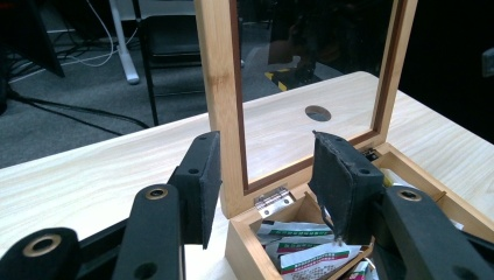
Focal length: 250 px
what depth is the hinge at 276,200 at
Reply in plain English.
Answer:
The hinge at 276,200 sits 23.6 centimeters from the camera.
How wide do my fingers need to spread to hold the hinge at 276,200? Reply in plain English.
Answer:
The span of the hinge at 276,200 from edge to edge is 1.9 centimeters.
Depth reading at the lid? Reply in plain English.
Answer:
The lid lies at roughly 21.3 centimeters from the camera.
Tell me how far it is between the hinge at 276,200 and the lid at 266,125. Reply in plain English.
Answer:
Between the hinge at 276,200 and the lid at 266,125, the distance is 7.3 centimeters.
